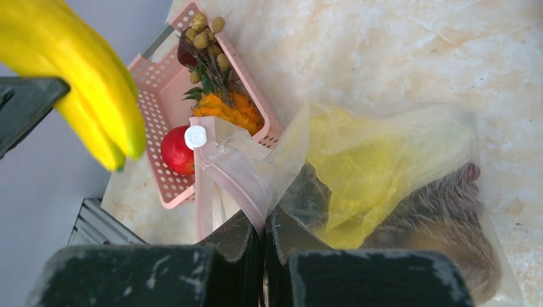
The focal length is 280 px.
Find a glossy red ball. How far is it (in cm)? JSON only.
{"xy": [177, 151], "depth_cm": 43.2}
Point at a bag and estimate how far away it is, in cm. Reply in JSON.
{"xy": [448, 122], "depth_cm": 31.5}
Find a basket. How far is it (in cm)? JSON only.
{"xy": [157, 77], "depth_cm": 55.0}
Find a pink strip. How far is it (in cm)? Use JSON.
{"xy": [225, 176], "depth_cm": 12.0}
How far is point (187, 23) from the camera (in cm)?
48.2
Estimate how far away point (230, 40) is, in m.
0.514
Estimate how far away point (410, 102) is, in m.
0.352
